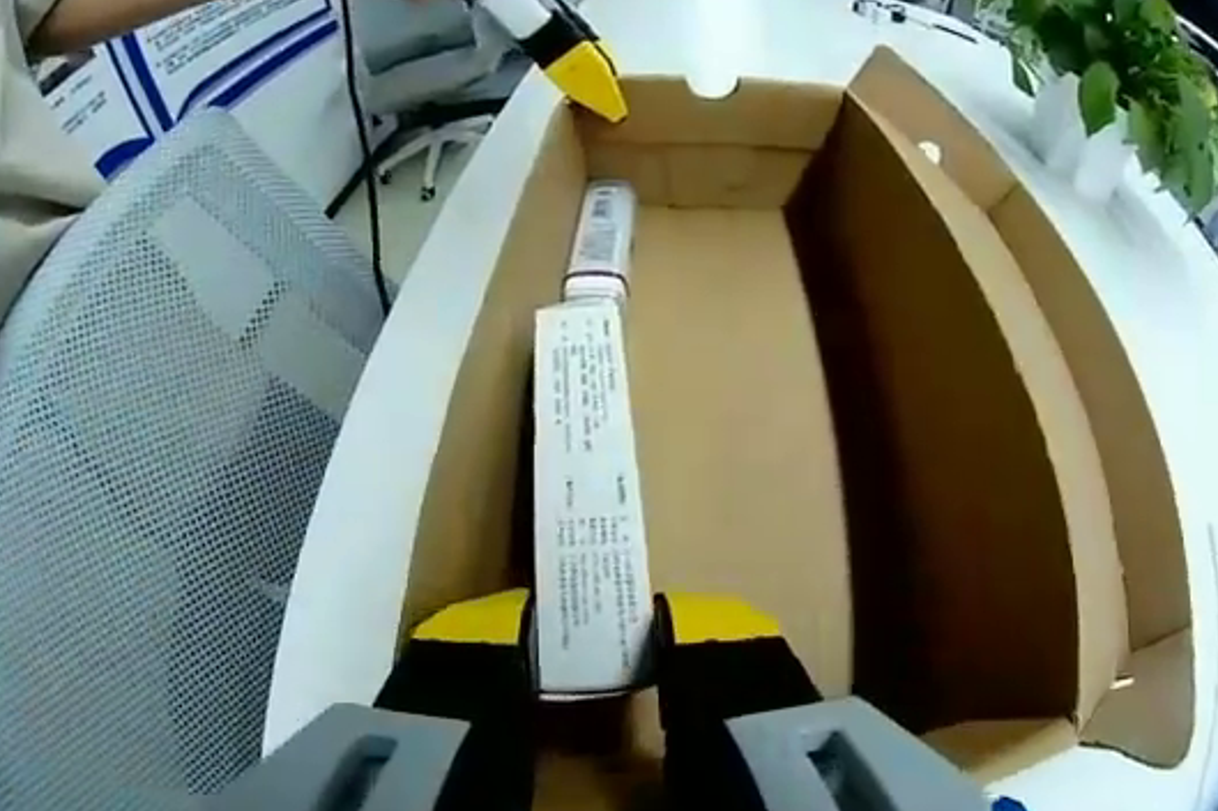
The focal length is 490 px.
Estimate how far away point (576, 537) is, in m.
0.116
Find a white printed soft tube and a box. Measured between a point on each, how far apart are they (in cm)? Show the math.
White printed soft tube: at (606, 222), depth ≈ 23.4 cm
Box: at (590, 579), depth ≈ 11.0 cm
Offset in the image plane ≈ 12.7 cm
Depth offset = 23.4 - 11.0 = 12.4 cm
Total distance = √(offset in the image plane² + depth offset²) = √(12.7² + 12.4²) = 17.7 cm
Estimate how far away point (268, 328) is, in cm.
21.1
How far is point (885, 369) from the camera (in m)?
0.175
